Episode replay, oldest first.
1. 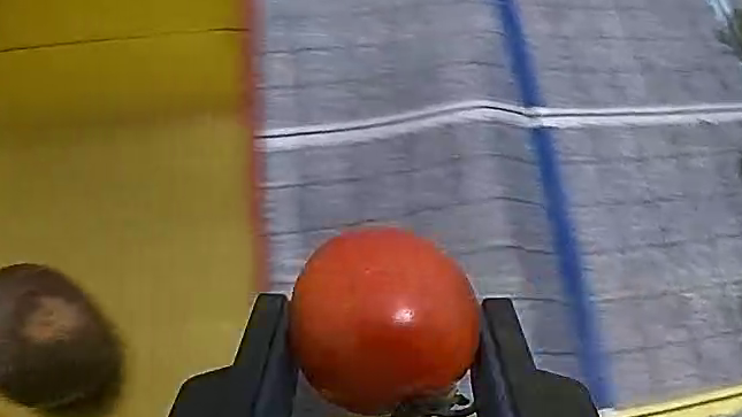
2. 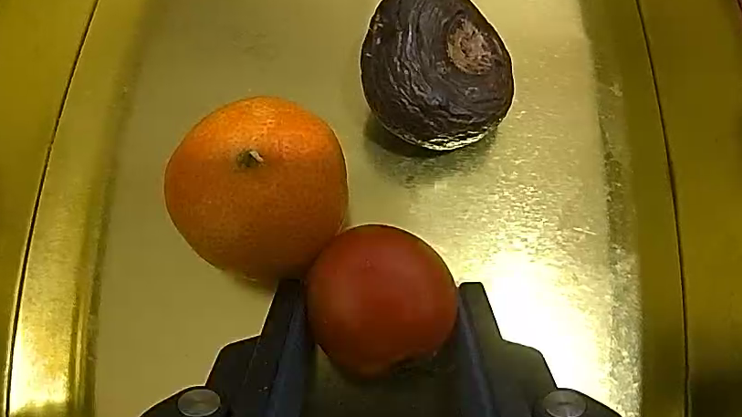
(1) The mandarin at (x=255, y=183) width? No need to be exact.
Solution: 4cm
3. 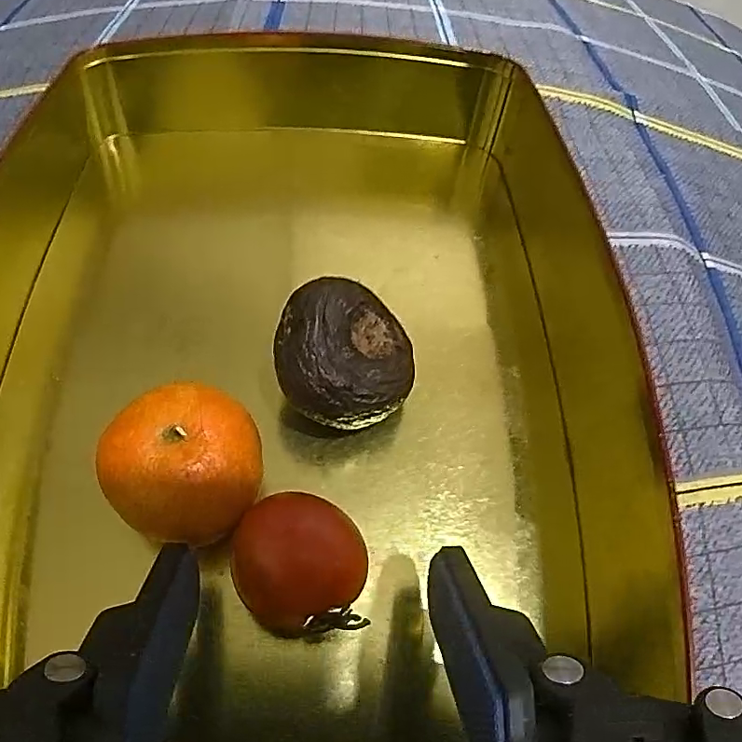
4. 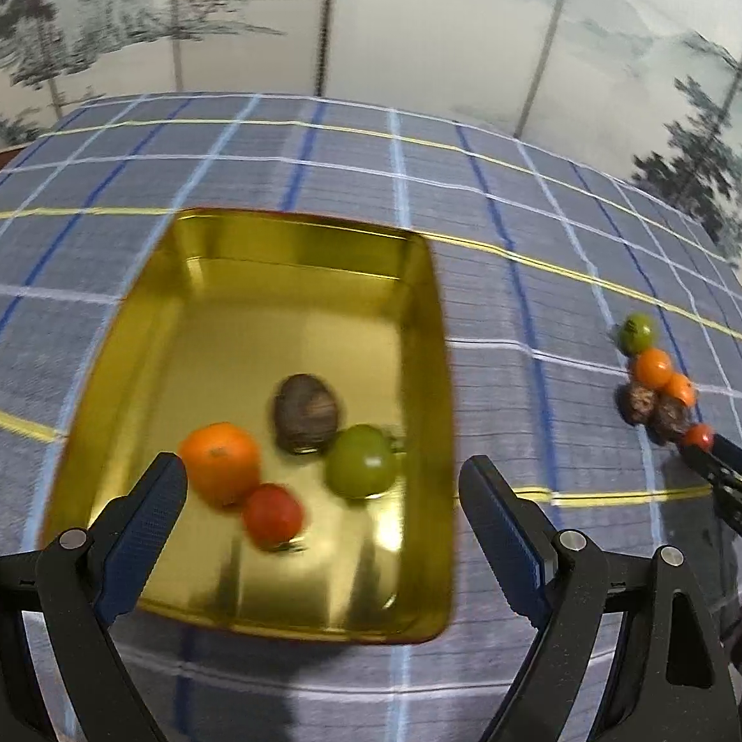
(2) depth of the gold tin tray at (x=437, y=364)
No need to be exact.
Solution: 21cm
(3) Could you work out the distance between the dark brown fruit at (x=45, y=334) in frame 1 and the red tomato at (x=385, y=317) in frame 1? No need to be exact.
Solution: 11cm
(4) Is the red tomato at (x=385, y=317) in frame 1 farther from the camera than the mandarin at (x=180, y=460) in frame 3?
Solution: nope
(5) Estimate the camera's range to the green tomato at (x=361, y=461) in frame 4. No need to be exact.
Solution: 18cm
